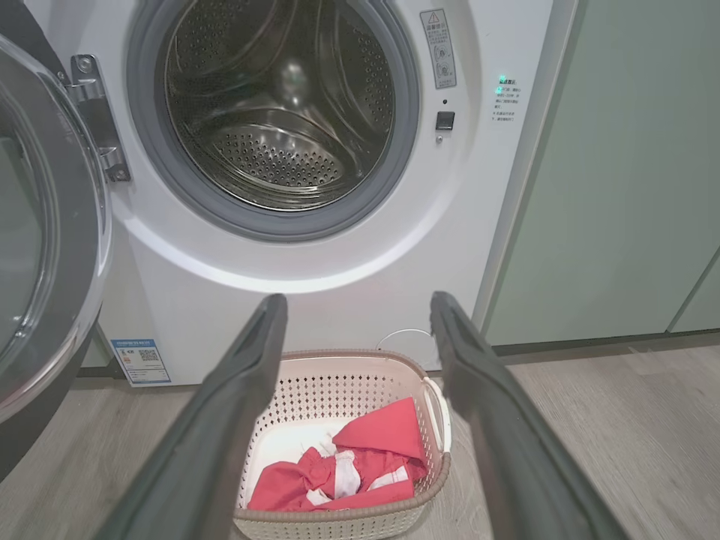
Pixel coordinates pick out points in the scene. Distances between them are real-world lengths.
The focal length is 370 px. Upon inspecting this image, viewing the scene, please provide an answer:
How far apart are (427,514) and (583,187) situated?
523 millimetres

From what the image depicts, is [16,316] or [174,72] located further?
[174,72]

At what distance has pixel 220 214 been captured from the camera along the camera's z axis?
506mm

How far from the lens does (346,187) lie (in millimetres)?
504

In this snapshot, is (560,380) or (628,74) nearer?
(628,74)

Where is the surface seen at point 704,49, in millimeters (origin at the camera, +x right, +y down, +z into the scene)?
(430, -276, 421)

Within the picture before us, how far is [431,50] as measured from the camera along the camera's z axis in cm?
40.9

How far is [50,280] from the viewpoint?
311 mm

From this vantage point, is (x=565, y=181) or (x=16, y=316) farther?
(x=565, y=181)

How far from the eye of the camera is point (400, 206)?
0.523 m

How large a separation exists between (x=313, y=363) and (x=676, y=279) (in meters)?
0.676

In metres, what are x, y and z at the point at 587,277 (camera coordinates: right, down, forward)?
(0.392, 0.013, 0.627)

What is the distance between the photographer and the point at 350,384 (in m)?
0.616

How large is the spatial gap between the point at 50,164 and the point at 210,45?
0.206 m

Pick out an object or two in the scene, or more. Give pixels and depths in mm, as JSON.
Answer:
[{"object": "cream basket", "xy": [318, 374], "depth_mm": 605}, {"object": "washing machine", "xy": [310, 247], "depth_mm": 552}]

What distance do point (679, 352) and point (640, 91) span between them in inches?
26.59

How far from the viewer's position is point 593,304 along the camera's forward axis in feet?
2.193

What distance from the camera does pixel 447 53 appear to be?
0.412 metres
